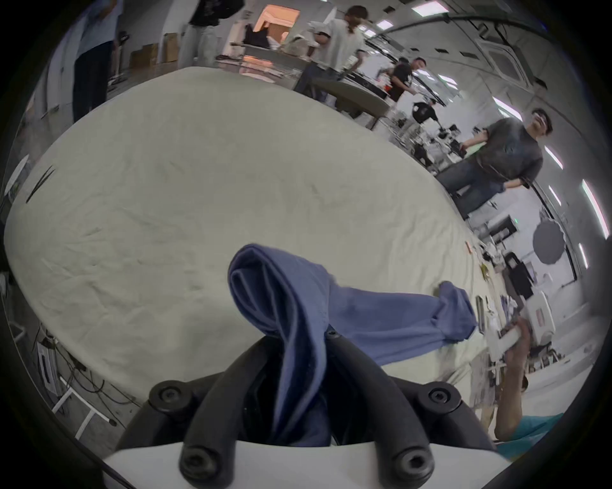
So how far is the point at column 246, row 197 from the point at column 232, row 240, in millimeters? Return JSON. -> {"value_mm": 83}
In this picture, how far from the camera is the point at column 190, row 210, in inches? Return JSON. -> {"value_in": 8.7}
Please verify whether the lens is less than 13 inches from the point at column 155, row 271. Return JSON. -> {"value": true}
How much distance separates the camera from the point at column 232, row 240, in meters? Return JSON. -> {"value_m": 0.232}
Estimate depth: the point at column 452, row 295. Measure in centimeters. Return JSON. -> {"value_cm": 34.0}
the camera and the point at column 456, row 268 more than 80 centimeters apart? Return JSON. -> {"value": false}
